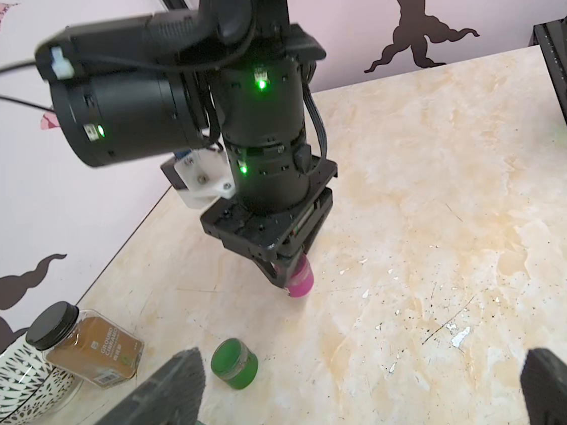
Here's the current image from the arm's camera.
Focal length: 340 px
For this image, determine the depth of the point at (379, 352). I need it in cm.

31.6 cm.

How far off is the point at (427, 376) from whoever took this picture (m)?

0.282 m.

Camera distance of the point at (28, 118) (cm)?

60.9 cm.

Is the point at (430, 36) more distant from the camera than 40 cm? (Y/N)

Y.

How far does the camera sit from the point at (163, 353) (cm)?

45.3 cm.

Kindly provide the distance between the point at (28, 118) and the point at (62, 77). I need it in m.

0.499 m.

